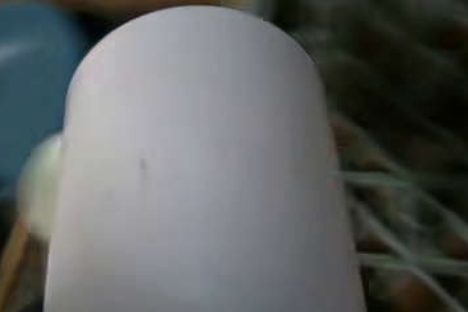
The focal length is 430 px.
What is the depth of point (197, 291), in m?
0.067
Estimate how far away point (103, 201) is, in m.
0.078
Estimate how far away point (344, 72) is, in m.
0.325
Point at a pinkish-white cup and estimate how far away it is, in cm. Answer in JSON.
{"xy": [200, 202], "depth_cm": 7.3}
